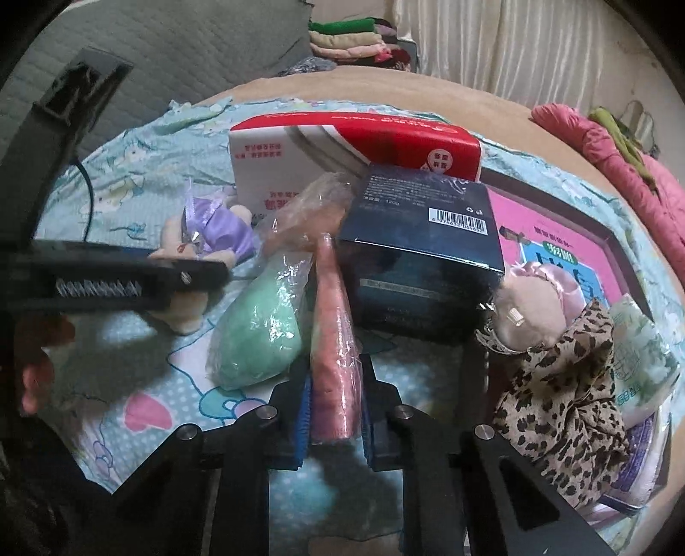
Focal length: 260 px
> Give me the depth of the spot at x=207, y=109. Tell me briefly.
In this image, the depth of the spot at x=207, y=109 is roughly 46.3 cm.
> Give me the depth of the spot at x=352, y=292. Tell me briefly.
In this image, the depth of the spot at x=352, y=292 is roughly 13.0 cm.
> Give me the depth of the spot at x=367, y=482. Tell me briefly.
In this image, the depth of the spot at x=367, y=482 is roughly 9.6 cm.
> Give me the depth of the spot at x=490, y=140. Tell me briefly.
In this image, the depth of the spot at x=490, y=140 is roughly 38.7 cm.
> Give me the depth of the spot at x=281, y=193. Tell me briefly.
In this image, the depth of the spot at x=281, y=193 is roughly 18.2 cm.
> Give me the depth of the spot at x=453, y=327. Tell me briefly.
In this image, the depth of the spot at x=453, y=327 is roughly 13.1 cm.
